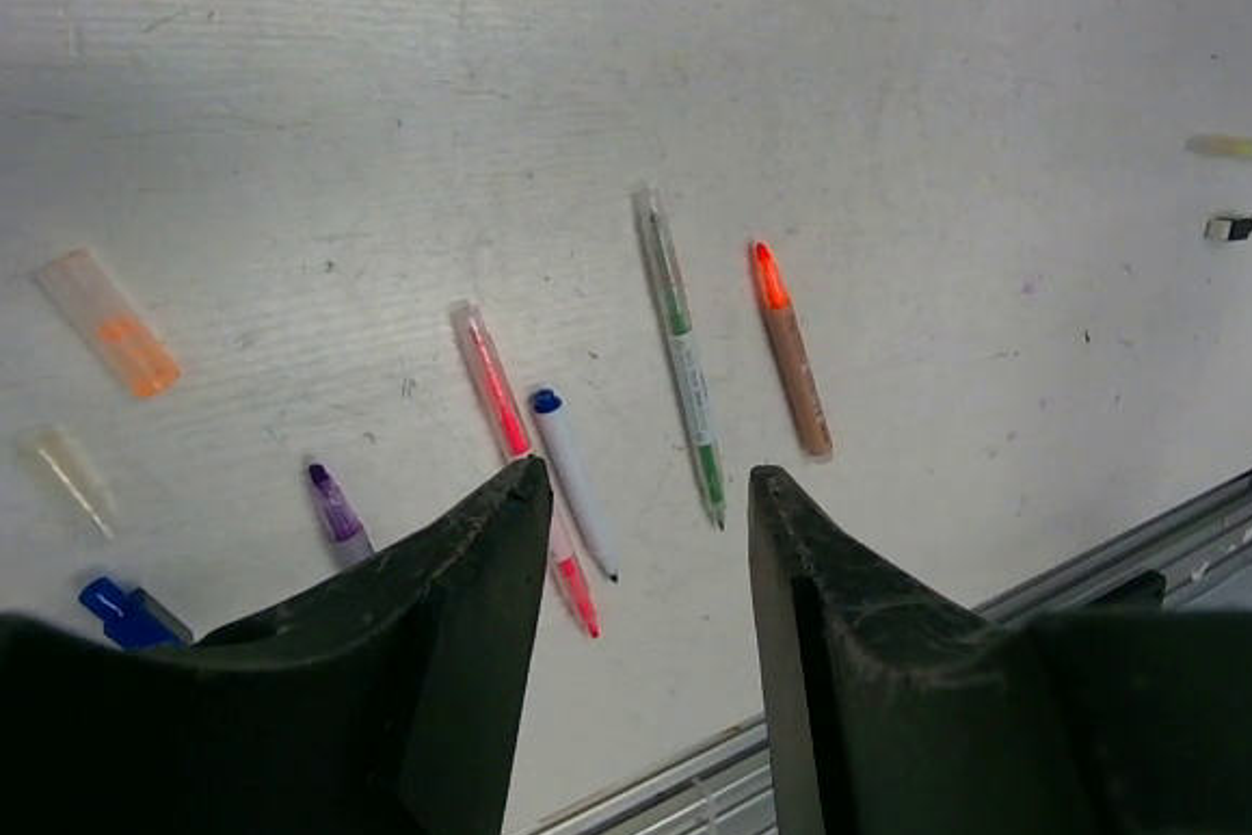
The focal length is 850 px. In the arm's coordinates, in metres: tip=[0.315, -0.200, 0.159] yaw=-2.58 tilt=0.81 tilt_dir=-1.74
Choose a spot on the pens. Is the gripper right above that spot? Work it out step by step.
Pens: pixel (684, 362)
Where the gripper would land: (398, 323)
Offset right in the image ≈ 0.101 m
Offset up in the image ≈ -0.028 m
Image right, in the arm's axes = (cos(yaw), sin(yaw)) = (cos(-2.58), sin(-2.58)) = (-0.846, -0.533)
Image up, in the arm's axes = (-sin(yaw), cos(yaw)) = (0.533, -0.846)
Move = offset right × image right + offset up × image up = 0.101 × (-0.846, -0.533) + (-0.028) × (0.533, -0.846) = (-0.100, -0.030) m
New position = tip + move = (0.315, -0.200) + (-0.100, -0.030) = (0.215, -0.230) m
Distance to move = √((-0.100)² + (-0.030)²) = 0.104 m
Lined up (within 0.02 m)? 0.104 ≥ 0.02, so no
